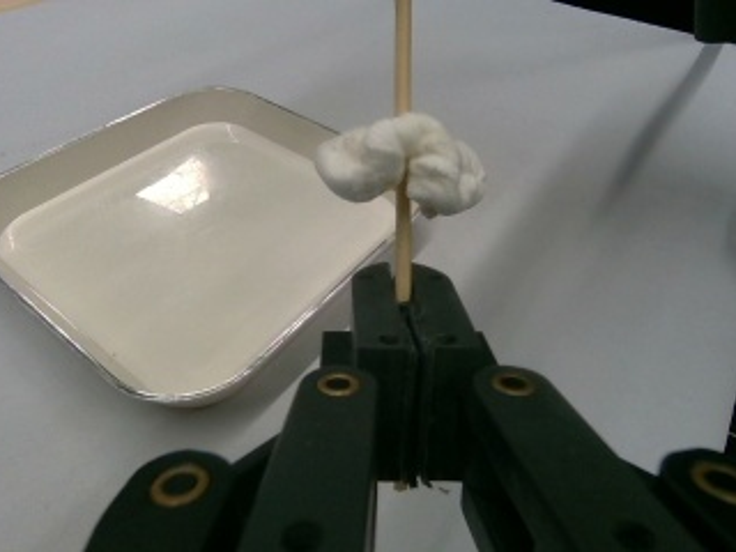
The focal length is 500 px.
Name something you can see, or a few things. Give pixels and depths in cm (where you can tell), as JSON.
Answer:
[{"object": "tray", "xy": [5, 189], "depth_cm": 20.5}, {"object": "thin wooden skewer", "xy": [403, 231]}]

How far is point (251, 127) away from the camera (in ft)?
0.879

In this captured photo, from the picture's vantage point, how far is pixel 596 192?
25.8cm

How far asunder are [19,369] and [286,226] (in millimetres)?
114

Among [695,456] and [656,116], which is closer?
[695,456]

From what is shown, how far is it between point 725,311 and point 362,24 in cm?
31.3

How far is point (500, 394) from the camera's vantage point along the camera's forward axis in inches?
2.77

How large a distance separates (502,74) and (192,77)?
0.205m

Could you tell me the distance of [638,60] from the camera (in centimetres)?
37.1

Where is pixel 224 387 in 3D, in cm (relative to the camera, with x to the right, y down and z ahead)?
(-4.3, 3.3, 14.7)

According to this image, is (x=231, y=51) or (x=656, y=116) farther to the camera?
(x=231, y=51)

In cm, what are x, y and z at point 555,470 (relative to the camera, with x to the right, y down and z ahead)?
(2.1, 2.2, 5.6)

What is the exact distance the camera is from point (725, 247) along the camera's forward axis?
235 mm

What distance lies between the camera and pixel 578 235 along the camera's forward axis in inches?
9.23

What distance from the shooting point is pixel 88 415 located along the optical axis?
15.6 centimetres

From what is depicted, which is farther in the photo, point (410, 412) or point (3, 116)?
point (3, 116)

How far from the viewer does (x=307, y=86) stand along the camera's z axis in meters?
0.313

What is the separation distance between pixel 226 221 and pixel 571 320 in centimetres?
15.0
